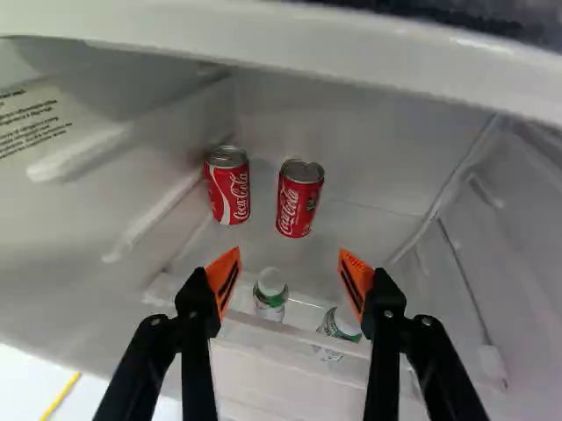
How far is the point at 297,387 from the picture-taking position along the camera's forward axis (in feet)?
1.582

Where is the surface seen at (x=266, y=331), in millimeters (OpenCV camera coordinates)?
(-25, 118, 221)

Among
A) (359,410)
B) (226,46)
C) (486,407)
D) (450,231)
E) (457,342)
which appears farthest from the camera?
(359,410)

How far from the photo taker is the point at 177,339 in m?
0.110

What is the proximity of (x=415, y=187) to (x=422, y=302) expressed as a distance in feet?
0.662

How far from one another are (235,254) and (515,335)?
29.5 centimetres

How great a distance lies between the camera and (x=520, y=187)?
23.5 centimetres

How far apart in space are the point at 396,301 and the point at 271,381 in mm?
504

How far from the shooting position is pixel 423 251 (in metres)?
0.395

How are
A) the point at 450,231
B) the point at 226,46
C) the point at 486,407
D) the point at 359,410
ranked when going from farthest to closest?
the point at 359,410 → the point at 450,231 → the point at 486,407 → the point at 226,46

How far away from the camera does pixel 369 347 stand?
222 millimetres

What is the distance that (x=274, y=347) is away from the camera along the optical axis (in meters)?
0.363

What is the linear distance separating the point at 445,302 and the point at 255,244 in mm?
359

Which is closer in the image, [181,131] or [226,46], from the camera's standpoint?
[226,46]

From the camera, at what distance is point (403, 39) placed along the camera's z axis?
55 millimetres

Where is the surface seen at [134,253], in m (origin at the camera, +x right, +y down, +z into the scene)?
(-0.157, 0.034, 0.208)

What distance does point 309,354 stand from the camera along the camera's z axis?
0.358 m

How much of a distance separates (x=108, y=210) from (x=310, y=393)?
0.547 meters

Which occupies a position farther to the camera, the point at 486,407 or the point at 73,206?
the point at 486,407

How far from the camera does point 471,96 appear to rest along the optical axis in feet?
0.204

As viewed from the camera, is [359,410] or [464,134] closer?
[464,134]

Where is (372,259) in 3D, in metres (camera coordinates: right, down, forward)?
(0.194, 0.092, 0.491)

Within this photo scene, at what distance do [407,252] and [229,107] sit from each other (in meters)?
0.436
